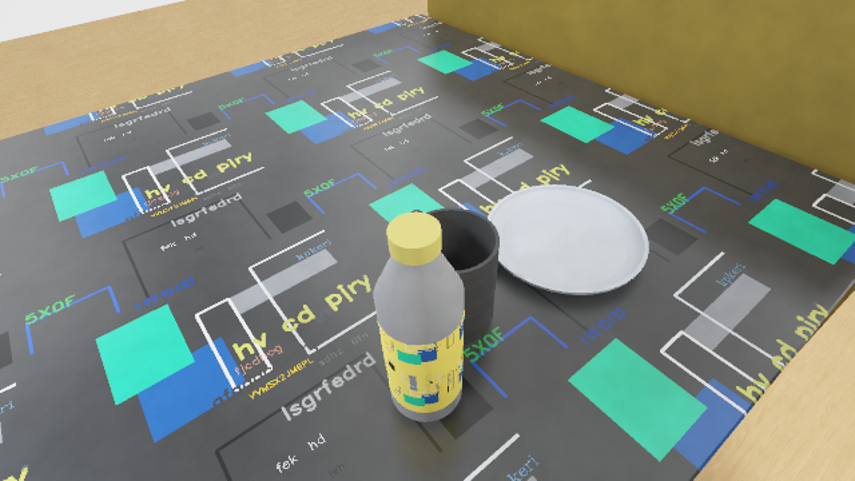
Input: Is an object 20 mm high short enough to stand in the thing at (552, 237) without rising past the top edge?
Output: No
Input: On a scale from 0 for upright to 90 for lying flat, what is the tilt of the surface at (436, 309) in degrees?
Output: 25 deg
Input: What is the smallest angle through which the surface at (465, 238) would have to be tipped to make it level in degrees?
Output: 90 deg
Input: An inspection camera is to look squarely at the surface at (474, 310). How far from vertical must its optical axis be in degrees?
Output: 90 deg
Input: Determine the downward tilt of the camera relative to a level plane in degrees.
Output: 43 deg
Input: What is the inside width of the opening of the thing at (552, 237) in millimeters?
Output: 154 mm
